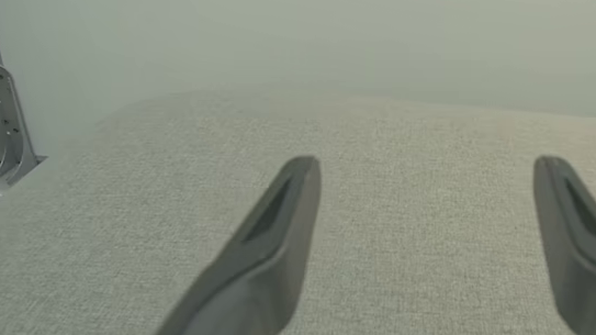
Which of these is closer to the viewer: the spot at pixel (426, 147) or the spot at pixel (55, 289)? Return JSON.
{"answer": "spot at pixel (55, 289)"}
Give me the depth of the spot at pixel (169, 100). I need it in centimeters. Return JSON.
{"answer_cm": 54.8}
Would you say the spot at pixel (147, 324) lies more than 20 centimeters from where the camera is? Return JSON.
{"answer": true}
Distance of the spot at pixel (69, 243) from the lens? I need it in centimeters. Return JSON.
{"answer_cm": 35.2}
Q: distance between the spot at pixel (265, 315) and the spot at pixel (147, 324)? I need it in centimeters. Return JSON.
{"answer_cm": 22.5}
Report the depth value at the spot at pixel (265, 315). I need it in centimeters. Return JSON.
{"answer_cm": 8.1}
